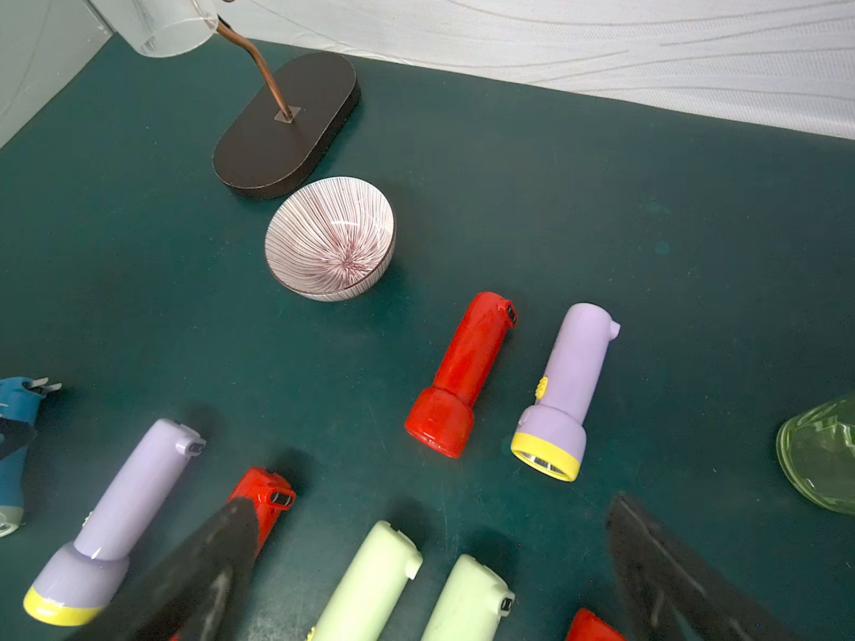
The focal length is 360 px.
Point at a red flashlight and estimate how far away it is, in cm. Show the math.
Position in the image: (440, 421)
Edge pixels: (429, 446), (503, 298)
Size in pixels = √((503 - 429)² + (446 - 298)²) = 165 px
Real size ≈ 12.2 cm
Distance from the camera = focal length · real size / size in pixels = 360 · 12.2 / 165 = 26.6 cm
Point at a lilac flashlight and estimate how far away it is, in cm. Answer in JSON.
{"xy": [547, 444], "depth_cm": 23.6}
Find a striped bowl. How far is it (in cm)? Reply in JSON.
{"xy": [329, 241], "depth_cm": 34.8}
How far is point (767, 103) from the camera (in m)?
0.375
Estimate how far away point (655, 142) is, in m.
0.389
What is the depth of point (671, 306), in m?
0.312
